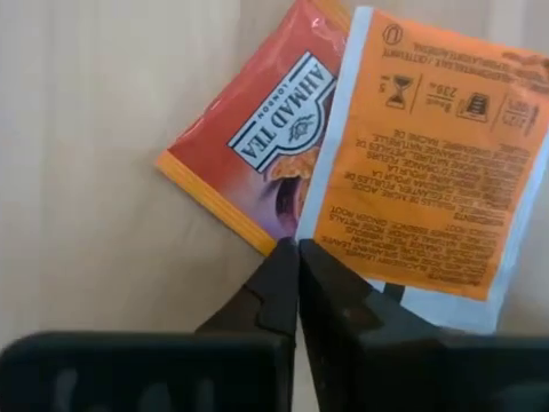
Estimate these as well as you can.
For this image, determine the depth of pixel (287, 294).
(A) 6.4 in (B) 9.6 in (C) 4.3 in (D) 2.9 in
(D)
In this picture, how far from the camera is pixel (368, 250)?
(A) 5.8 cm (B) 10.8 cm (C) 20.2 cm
(B)
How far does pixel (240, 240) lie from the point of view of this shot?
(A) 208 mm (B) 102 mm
(B)
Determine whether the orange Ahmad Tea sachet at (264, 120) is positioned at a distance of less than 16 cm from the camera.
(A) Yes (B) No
(A)
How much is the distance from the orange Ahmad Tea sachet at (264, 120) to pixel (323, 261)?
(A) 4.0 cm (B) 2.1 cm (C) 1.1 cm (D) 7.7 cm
(A)
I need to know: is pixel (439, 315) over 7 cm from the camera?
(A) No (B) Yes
(B)
